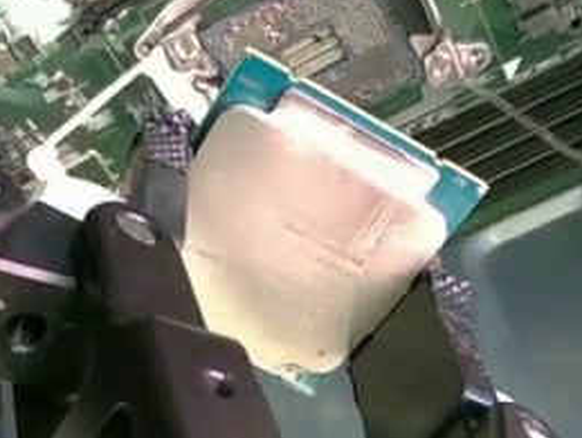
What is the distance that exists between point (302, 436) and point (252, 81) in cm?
18.8

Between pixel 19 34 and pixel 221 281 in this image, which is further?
pixel 19 34

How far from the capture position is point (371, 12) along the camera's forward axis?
29.6cm

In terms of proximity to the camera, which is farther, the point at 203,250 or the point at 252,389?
the point at 203,250

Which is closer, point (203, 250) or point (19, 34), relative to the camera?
point (203, 250)

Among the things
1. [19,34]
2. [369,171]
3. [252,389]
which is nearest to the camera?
[252,389]

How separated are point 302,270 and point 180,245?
3.4cm

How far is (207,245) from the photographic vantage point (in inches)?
5.76

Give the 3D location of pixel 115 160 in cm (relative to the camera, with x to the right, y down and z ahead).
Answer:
(-6.3, -2.1, 32.2)

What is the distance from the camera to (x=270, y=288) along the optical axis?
0.493 ft

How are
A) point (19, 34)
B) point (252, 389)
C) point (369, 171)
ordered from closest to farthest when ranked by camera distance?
point (252, 389)
point (369, 171)
point (19, 34)

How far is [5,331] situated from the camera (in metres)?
0.10

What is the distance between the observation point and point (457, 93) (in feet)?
1.02

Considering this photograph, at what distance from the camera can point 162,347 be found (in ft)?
0.28

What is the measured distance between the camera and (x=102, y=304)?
9.7 cm

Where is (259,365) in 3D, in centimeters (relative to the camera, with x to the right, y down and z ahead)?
(-0.6, 2.6, 15.9)

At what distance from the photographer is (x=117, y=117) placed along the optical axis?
0.31 meters

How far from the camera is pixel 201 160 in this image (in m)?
0.14

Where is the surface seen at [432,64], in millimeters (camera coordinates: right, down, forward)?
(46, -50, 304)

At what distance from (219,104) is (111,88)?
0.18m

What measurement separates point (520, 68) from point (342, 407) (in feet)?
0.42

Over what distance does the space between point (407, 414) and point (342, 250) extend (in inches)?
1.12
